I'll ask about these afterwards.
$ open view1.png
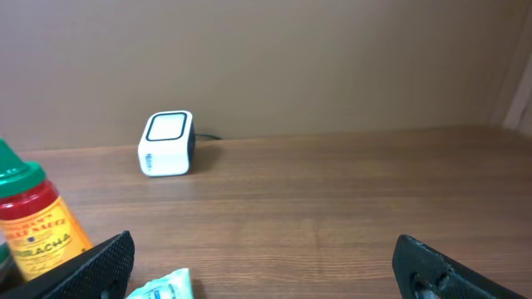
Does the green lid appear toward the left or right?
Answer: left
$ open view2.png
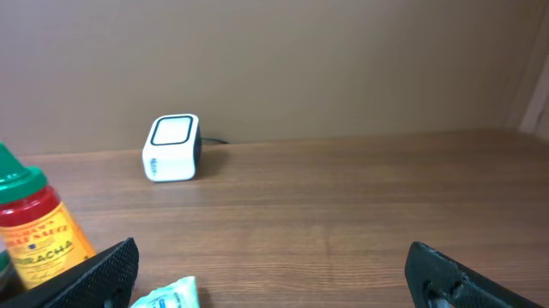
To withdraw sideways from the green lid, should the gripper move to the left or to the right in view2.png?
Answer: right
